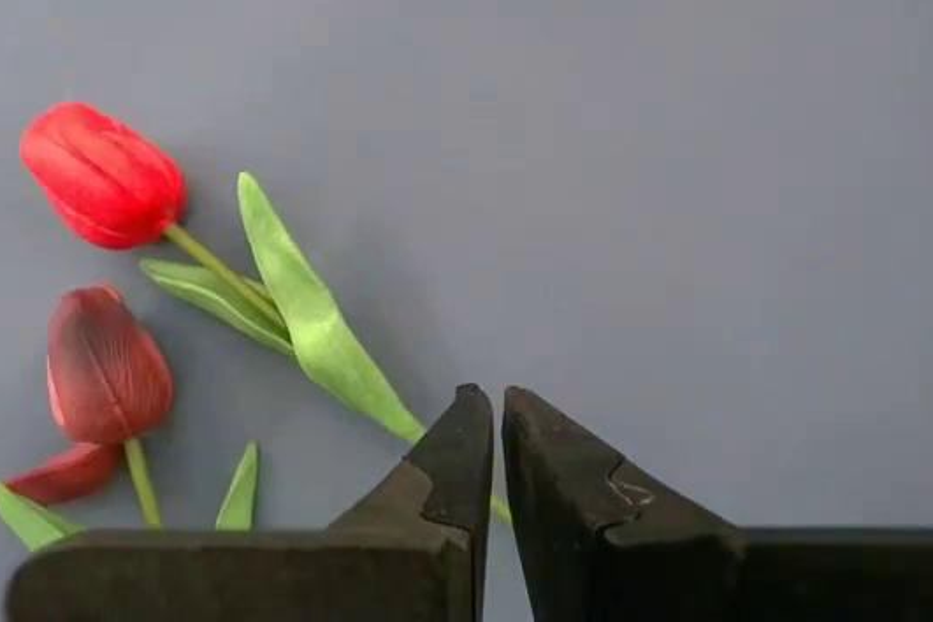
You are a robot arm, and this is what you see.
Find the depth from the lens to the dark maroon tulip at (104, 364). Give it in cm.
16.1cm
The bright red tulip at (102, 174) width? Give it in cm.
3.2cm
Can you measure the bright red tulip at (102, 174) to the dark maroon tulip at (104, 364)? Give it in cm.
5.4cm
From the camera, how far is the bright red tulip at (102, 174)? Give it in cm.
16.0cm
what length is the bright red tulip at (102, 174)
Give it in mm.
46mm
